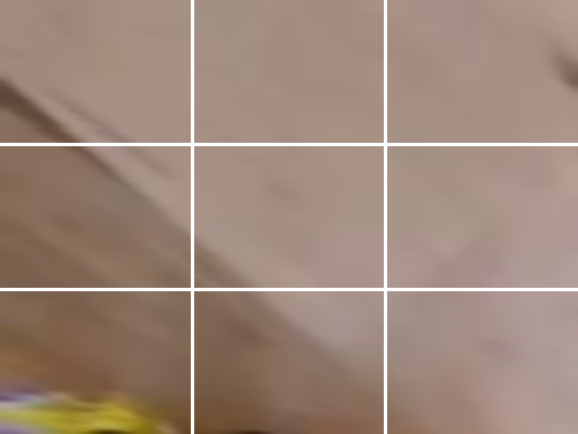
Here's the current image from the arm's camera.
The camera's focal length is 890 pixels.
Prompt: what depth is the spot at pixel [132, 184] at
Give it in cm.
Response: 8.5 cm

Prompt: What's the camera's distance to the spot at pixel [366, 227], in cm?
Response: 9.4 cm

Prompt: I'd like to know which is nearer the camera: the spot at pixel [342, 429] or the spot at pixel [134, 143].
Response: the spot at pixel [134, 143]

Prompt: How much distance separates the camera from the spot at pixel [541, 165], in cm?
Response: 9.6 cm

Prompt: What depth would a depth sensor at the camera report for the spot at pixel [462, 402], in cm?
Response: 10.8 cm

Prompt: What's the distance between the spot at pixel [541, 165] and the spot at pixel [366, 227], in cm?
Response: 1.8 cm

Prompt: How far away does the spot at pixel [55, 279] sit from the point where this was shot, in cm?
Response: 8.7 cm

